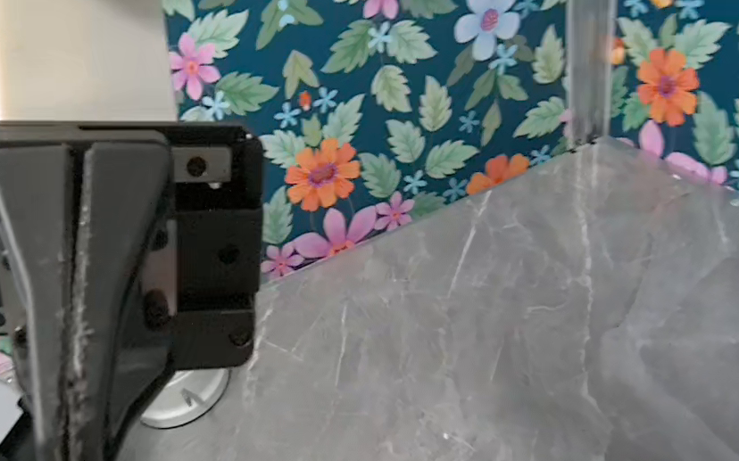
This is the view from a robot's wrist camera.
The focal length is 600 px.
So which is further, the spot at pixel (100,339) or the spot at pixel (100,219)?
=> The spot at pixel (100,219)
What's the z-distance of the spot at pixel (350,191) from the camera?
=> ~0.865 metres
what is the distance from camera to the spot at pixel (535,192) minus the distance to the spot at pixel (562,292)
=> ~0.163 metres
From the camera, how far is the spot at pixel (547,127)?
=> ~0.959 metres
